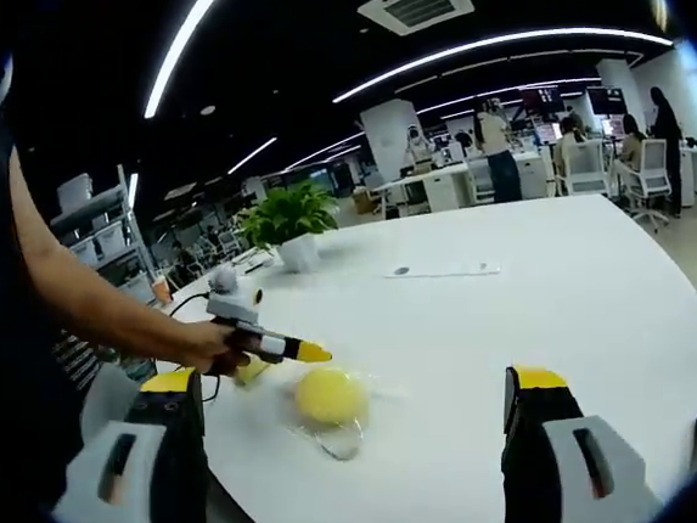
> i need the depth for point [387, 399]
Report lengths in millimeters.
approx. 292mm
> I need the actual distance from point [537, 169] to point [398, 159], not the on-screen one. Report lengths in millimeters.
approx. 3271mm
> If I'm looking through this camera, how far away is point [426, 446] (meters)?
approx. 0.208m
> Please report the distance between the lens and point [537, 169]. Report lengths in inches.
approx. 86.8in
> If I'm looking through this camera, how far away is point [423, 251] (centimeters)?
approx. 72.7cm
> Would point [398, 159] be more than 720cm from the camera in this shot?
no
